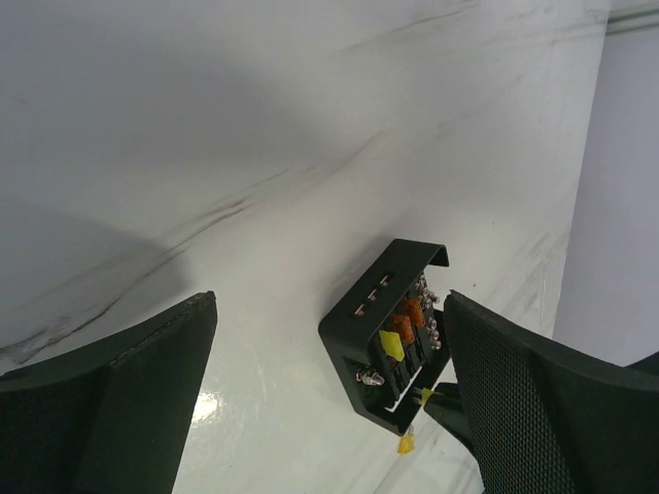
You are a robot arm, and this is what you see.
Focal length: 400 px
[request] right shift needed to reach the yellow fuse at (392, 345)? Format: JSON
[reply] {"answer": true}
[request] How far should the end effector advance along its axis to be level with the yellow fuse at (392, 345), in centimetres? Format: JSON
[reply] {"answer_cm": 1.7}
